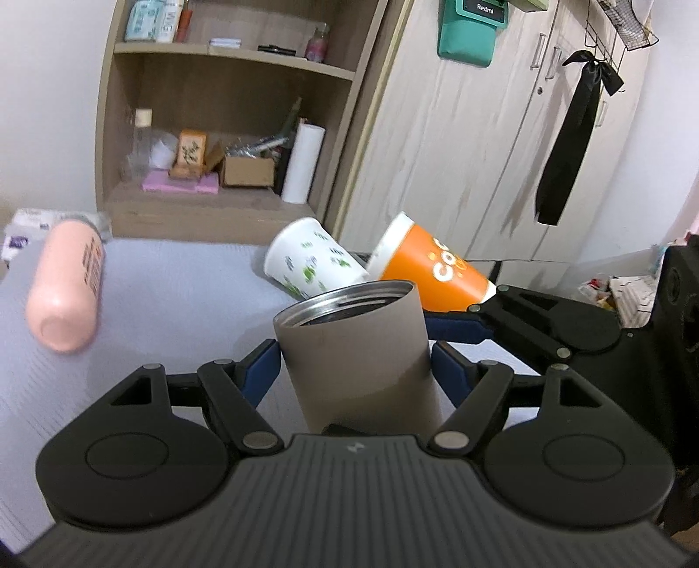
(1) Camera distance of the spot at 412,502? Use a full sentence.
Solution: The spot at 412,502 appears at a camera distance of 43 millimetres.
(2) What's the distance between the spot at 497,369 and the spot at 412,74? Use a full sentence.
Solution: Measured in 3D, the distance from the spot at 497,369 to the spot at 412,74 is 581 millimetres.
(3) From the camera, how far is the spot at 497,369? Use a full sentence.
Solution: The spot at 497,369 lies at roughly 93 millimetres from the camera.
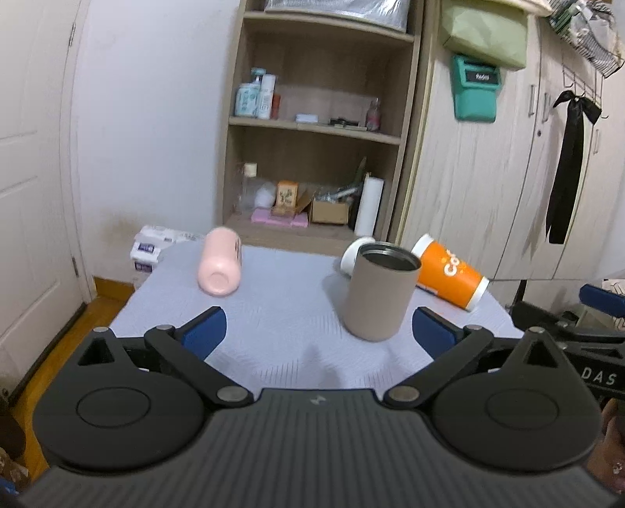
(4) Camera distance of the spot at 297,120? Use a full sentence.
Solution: The spot at 297,120 appears at a camera distance of 805 millimetres.
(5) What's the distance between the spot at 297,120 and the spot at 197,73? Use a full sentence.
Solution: Measured in 3D, the distance from the spot at 297,120 to the spot at 197,73 is 509 millimetres.
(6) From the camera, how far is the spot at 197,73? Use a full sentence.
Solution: The spot at 197,73 lies at roughly 921 millimetres from the camera.
